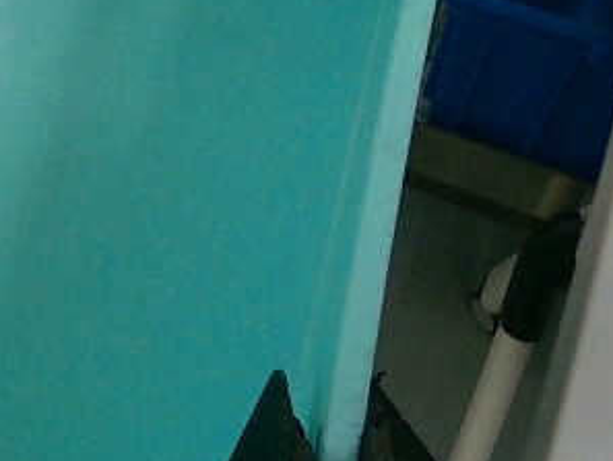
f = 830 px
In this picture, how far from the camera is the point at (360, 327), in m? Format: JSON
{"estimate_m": 0.095}
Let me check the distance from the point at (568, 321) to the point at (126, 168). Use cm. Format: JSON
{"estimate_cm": 15.9}
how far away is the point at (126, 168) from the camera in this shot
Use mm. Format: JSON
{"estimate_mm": 200}
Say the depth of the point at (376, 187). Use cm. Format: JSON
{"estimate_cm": 10.0}
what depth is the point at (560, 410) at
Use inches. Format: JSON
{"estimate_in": 10.3}
